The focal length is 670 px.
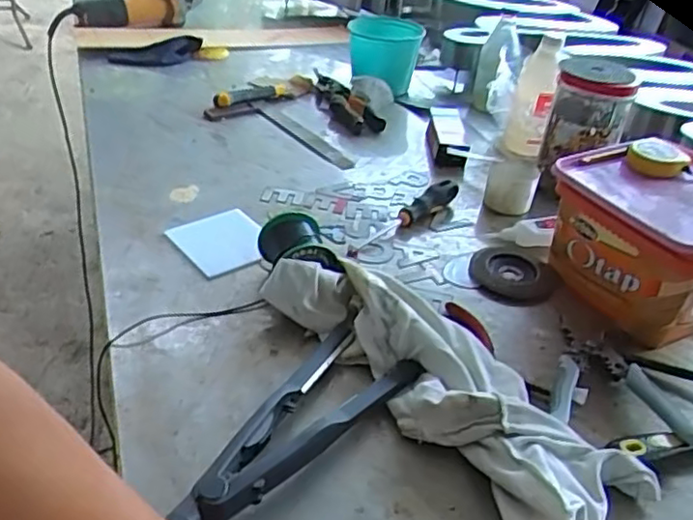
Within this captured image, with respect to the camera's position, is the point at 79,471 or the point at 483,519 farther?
the point at 483,519

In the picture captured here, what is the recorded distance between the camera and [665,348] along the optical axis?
0.71 m

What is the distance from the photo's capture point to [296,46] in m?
1.50

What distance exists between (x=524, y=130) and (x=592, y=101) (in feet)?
0.42

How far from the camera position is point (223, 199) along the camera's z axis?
85.4 centimetres

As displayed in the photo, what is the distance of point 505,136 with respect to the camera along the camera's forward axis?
1.09 metres

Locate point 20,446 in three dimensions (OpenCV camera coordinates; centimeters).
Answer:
(-14.6, 8.3, 29.7)

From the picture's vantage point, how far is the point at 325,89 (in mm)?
1196

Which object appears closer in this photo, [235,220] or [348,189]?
[235,220]

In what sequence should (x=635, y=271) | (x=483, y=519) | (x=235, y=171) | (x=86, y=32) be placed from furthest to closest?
(x=86, y=32) → (x=235, y=171) → (x=635, y=271) → (x=483, y=519)

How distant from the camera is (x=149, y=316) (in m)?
0.65

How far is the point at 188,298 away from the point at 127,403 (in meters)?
0.15

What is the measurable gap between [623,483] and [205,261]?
480mm

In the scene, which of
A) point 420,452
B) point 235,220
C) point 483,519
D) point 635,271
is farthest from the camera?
point 235,220

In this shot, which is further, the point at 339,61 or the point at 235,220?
the point at 339,61

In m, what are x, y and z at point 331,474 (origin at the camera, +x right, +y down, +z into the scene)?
(-0.012, 0.171, 0.531)

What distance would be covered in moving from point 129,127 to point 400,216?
1.497 ft

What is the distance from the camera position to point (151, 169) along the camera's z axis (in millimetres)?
904

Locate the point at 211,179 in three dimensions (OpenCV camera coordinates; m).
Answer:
(-0.181, -0.108, 0.894)

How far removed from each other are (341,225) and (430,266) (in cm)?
13.3

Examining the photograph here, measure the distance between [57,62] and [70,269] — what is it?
32.59 inches

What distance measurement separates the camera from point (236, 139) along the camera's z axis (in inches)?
39.16

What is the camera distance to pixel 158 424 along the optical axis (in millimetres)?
552
